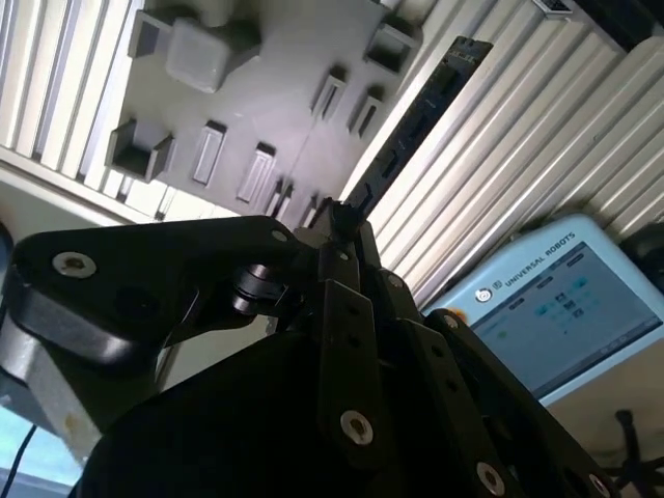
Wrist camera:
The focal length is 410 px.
What distance is the ram located at x=415, y=125 from the camera at, in millimeters?
Answer:
around 136mm
What depth does the camera see the spot at pixel x=467, y=105 at, in millimeters?
Answer:
around 360mm
Which has more distance from the camera: the spot at pixel x=28, y=275 or the spot at pixel x=524, y=182?
Answer:
the spot at pixel x=524, y=182
Tell me by how much the spot at pixel x=620, y=369 is farther from the camera than the spot at pixel x=553, y=215. I need it in millimeters.
Answer:
around 1271mm
